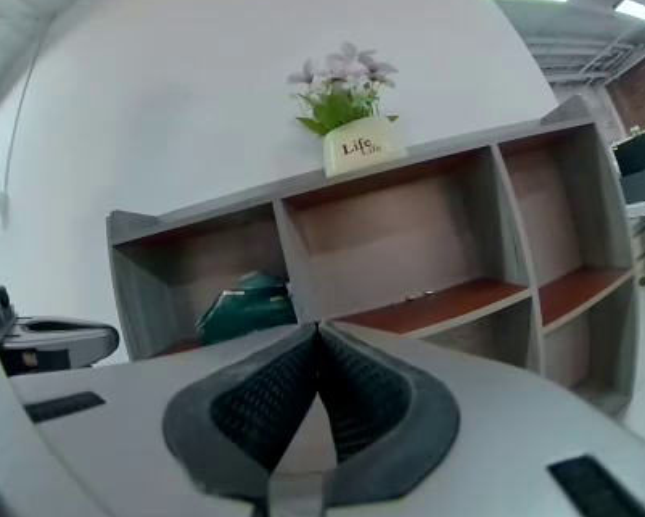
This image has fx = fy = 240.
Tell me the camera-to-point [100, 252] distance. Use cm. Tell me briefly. The estimated depth of point [100, 252] from the camera is 50.2 cm.
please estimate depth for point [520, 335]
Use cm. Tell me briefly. Point [520, 335] lies at roughly 32.3 cm from the camera.
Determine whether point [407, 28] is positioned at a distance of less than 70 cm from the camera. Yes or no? yes
